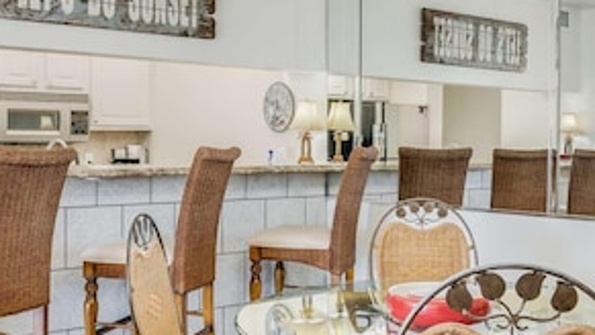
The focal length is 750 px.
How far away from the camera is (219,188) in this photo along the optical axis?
3283 millimetres

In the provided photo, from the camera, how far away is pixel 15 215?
2665 millimetres

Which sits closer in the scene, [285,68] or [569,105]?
[569,105]

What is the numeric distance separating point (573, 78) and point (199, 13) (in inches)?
80.1

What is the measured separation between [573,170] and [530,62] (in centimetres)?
56

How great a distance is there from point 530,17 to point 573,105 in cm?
46

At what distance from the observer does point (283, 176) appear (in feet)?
14.1

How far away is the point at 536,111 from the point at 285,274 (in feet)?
5.14

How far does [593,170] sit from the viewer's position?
3.34 meters

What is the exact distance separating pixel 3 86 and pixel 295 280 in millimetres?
3056

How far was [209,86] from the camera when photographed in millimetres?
6635

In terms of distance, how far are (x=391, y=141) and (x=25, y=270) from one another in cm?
239

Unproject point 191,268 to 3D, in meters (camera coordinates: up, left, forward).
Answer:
(-0.43, 0.45, 3.21)

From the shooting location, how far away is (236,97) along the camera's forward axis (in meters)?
6.50

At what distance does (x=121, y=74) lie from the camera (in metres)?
6.45

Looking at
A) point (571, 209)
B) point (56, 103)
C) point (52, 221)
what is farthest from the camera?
point (56, 103)

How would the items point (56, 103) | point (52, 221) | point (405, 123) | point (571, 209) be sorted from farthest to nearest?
1. point (56, 103)
2. point (405, 123)
3. point (571, 209)
4. point (52, 221)

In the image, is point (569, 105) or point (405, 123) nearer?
point (569, 105)

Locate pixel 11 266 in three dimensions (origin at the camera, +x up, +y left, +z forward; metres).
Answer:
(-0.35, 1.03, 2.69)

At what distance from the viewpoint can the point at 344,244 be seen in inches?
140

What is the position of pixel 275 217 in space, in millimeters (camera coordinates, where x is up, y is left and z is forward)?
(-281, 129, 4264)

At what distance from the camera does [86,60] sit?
623 centimetres
